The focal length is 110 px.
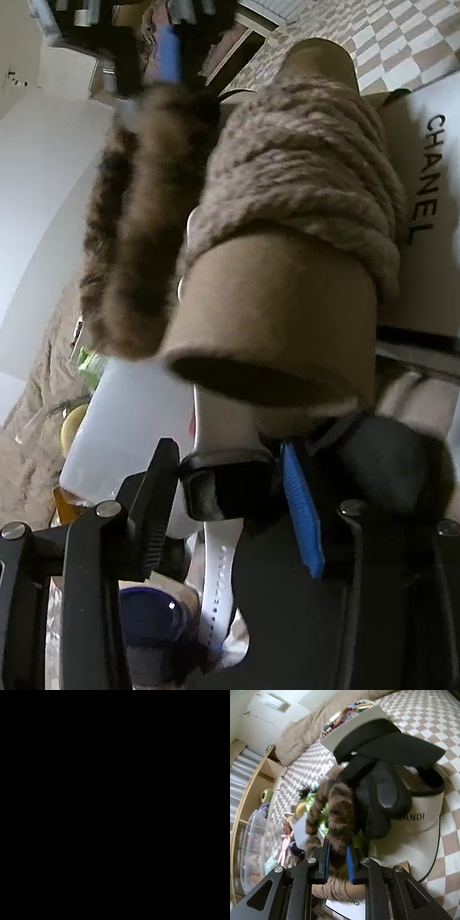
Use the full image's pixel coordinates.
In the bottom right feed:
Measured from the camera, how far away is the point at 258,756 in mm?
1001

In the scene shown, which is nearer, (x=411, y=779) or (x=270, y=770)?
(x=411, y=779)

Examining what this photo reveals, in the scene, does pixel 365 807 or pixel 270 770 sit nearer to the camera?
pixel 365 807

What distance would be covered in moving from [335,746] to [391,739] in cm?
34.1

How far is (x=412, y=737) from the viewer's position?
0.136 metres

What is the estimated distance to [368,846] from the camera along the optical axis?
0.607 ft

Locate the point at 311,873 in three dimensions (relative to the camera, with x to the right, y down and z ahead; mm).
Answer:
(-23, 49, 64)

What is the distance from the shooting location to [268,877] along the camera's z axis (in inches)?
1.84

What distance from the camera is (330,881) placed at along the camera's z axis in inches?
5.49

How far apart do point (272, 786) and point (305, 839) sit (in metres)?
1.174

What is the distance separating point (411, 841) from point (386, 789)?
9.2 cm

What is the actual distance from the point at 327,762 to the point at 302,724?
619mm

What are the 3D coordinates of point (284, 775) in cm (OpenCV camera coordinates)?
(-57.7, -29.0, 91.4)

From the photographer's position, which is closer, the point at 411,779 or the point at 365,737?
the point at 365,737

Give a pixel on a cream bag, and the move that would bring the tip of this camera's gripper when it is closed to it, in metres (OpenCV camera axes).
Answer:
(423, 830), offset (0.121, -0.011, -0.001)

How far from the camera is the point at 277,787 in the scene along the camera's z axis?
863 mm

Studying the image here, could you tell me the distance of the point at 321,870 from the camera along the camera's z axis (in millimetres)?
66

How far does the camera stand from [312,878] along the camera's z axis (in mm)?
60
